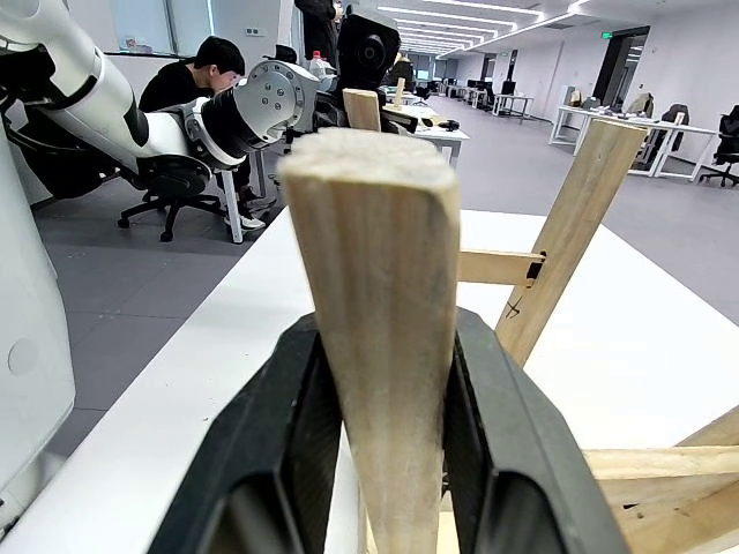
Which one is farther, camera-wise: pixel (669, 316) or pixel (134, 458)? Pixel (669, 316)
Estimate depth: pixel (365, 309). Approx. 60mm
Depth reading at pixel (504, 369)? Approx. 64mm
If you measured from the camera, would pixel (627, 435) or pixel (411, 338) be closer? Pixel (411, 338)
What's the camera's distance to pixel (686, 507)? Approx. 195mm
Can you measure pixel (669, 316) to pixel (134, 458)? Approx. 618mm
